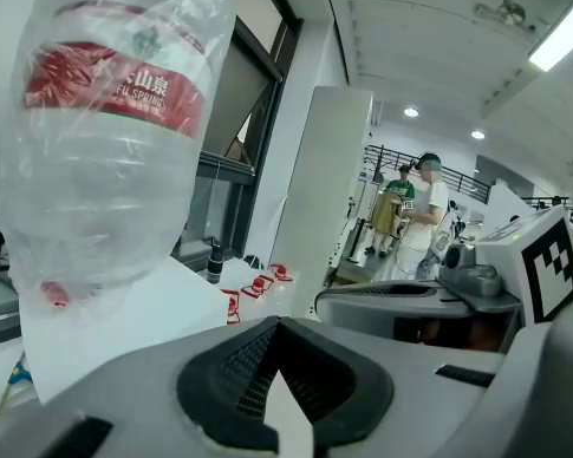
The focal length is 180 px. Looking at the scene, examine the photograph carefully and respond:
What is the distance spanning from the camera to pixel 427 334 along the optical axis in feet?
0.271

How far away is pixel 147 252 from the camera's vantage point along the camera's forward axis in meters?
0.193

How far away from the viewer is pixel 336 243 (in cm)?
122.4

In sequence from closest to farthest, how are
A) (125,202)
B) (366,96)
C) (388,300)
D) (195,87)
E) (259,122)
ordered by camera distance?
(388,300)
(125,202)
(195,87)
(366,96)
(259,122)

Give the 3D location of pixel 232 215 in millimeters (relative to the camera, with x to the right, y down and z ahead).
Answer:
(-457, -116, 1454)

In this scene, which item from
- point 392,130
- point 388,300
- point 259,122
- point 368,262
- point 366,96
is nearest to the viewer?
point 388,300

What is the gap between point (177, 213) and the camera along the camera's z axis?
219mm

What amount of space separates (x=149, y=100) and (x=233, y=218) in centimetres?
138.0

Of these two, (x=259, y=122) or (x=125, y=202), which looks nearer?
(x=125, y=202)

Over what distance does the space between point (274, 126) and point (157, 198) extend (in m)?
1.346

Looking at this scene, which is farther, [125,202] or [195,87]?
[195,87]

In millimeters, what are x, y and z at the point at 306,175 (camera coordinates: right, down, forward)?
(143, -379, 1223)

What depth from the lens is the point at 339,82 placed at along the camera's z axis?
5.433ft

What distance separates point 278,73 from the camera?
1096 millimetres

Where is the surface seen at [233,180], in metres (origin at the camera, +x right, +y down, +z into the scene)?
(-0.359, -0.335, 1.153)

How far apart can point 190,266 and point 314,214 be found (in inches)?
35.70

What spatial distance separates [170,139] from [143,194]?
0.063 meters

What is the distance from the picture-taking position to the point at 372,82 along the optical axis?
2.092 meters

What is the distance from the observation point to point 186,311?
0.726ft

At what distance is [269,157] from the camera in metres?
1.311

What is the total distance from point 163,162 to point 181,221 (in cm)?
10.3

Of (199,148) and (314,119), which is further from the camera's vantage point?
(314,119)

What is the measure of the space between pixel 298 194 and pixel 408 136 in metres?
3.609
